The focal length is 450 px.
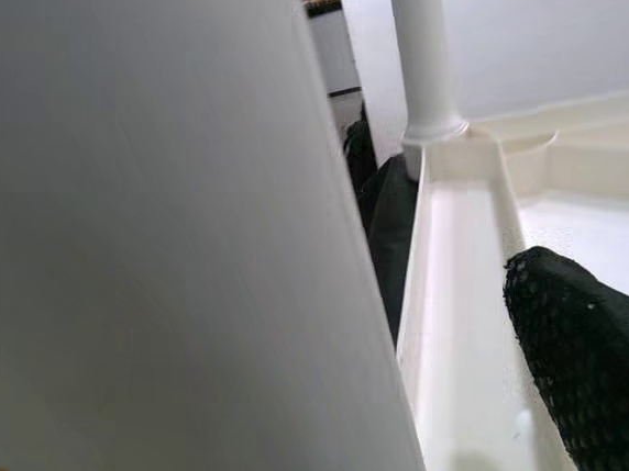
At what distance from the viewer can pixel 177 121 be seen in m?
0.051

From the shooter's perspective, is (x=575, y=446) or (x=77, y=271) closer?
(x=77, y=271)

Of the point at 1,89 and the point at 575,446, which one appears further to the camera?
the point at 575,446

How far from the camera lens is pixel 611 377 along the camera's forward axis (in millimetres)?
63

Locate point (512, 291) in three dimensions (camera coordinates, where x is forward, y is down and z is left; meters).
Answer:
(0.089, 0.011, -0.040)

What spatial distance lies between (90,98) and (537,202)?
293 millimetres

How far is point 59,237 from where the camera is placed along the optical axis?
50mm

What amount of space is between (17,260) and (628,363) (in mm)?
79

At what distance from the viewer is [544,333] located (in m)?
0.078

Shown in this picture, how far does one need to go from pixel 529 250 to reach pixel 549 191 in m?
0.229

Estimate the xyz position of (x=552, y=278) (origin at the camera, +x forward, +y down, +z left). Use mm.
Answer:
(78, 8, -42)

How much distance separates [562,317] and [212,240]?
0.058 meters

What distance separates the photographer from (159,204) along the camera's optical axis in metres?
0.053

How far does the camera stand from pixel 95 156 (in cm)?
4.9

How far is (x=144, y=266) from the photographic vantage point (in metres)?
0.054

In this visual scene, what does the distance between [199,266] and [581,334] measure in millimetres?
59

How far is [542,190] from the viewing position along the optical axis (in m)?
0.298

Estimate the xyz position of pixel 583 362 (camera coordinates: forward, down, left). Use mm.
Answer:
(69, 20, -42)

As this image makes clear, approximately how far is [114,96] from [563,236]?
256mm

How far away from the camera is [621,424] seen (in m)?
0.061
